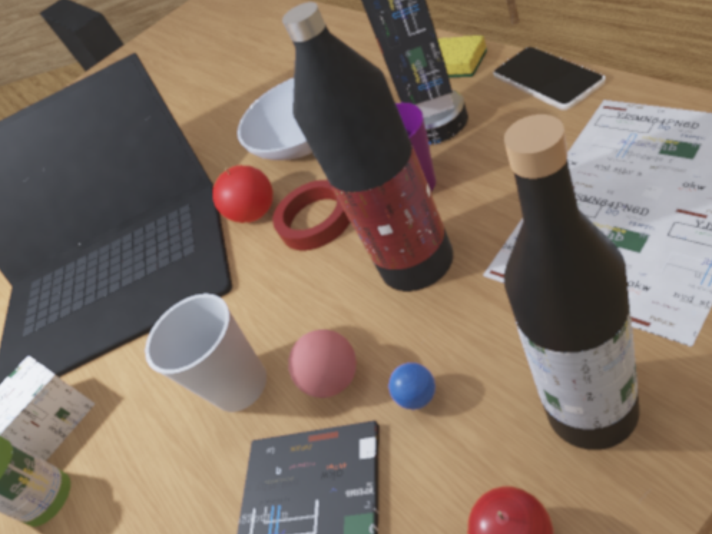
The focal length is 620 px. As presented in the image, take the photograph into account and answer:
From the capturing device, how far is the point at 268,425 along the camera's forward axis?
633 millimetres

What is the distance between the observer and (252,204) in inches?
32.07

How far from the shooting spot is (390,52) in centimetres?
72.2

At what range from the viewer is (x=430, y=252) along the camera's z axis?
0.640 metres

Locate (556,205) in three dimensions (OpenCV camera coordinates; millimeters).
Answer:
(108, -33, 327)

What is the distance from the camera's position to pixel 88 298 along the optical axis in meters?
0.865

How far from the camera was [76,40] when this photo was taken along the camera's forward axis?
2383 millimetres

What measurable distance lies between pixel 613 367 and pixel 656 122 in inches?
16.13

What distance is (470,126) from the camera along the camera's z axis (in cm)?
81.9

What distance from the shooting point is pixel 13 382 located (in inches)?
28.09

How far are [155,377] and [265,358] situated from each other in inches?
5.71

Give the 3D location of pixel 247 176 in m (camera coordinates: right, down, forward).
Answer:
(-0.142, -0.119, 0.814)

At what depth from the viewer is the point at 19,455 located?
62.9 cm

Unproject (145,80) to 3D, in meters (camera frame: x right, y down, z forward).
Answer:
(-0.297, -0.264, 0.881)

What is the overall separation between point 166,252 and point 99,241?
15.3cm
